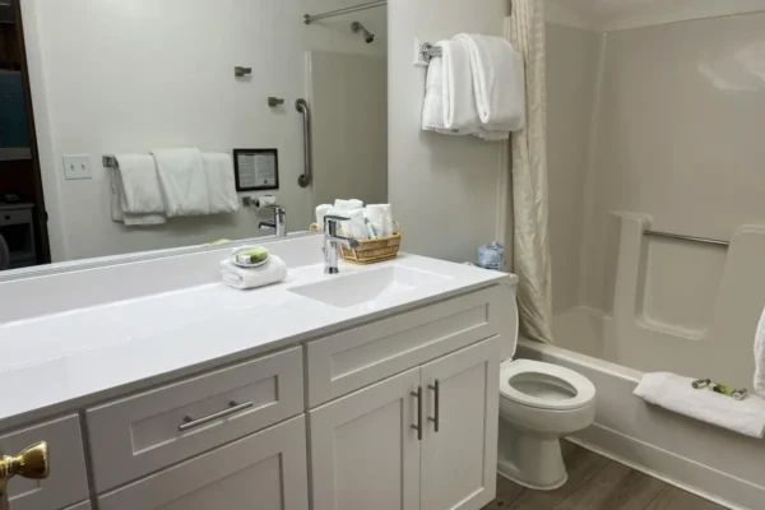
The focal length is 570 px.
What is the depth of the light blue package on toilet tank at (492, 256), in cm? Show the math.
Edges: (494, 241), (494, 270)
True size ~ 11.9 cm
Size in pixels = 270 - 241 = 29 px
Distance = focal length * true size / size in pixels = 570 * 11.9 / 29 = 233.9 cm
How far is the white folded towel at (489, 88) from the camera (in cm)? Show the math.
Edges: (482, 34), (513, 131)
True size ~ 38.2 cm
Size in pixels = sqrt((513 - 482)**2 + (131 - 34)**2) = 102 px
Distance = focal length * true size / size in pixels = 570 * 38.2 / 102 = 213.5 cm
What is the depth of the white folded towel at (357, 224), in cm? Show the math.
Edges: (356, 209), (357, 240)
True size ~ 10.5 cm
Size in pixels = sqrt((357 - 356)**2 + (240 - 209)**2) = 31 px
Distance = focal length * true size / size in pixels = 570 * 10.5 / 31 = 193.1 cm
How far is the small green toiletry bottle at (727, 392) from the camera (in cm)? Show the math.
Edges: (711, 387), (747, 395)
True size ~ 12.8 cm
Size in pixels = sqrt((747 - 711)**2 + (395 - 387)**2) = 37 px
Distance = focal length * true size / size in pixels = 570 * 12.8 / 37 = 197.2 cm
